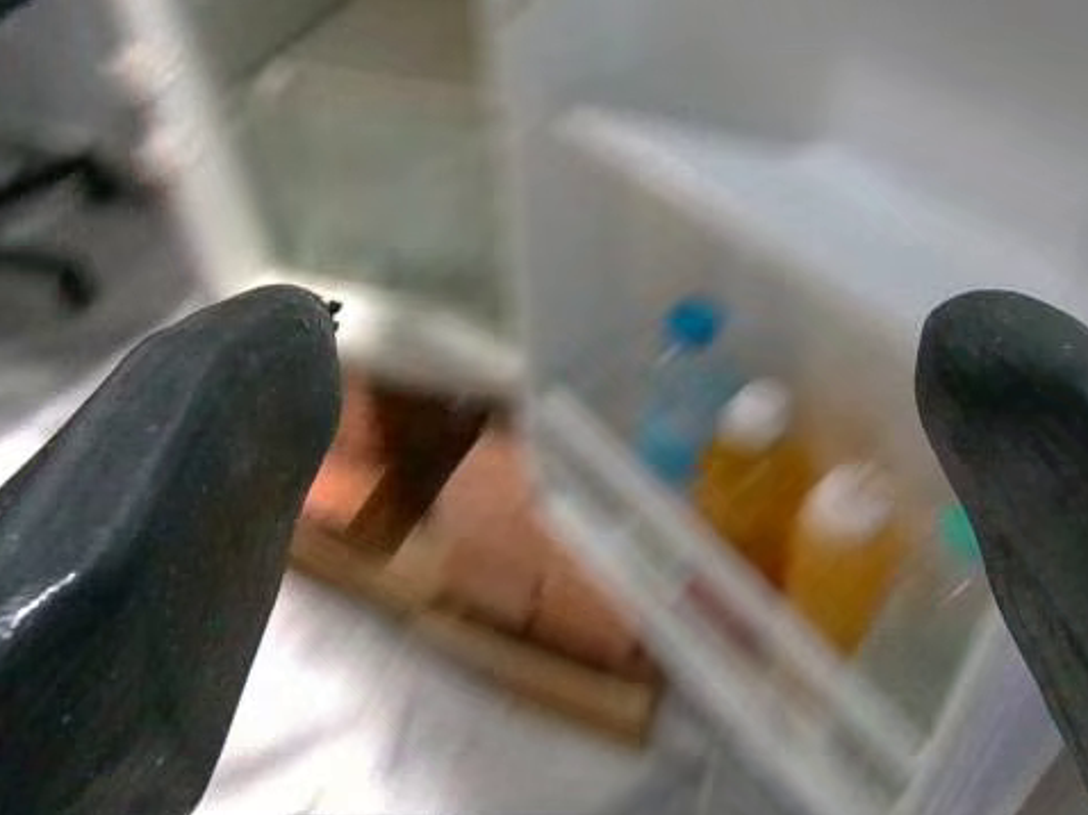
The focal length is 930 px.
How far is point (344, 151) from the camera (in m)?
0.874
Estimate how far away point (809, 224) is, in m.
0.418
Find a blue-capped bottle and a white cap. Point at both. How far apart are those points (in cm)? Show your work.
Blue-capped bottle: pixel (690, 379), depth ~ 55.1 cm
White cap: pixel (756, 417), depth ~ 50.8 cm
Difference in the image plane ~ 3.5 cm
Depth difference = 55.1 - 50.8 = 4.3 cm
Distance = sqrt(difference in the image plane**2 + depth difference**2) = sqrt(3.5**2 + 4.3**2) = 5.5 cm
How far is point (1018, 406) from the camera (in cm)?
8.1
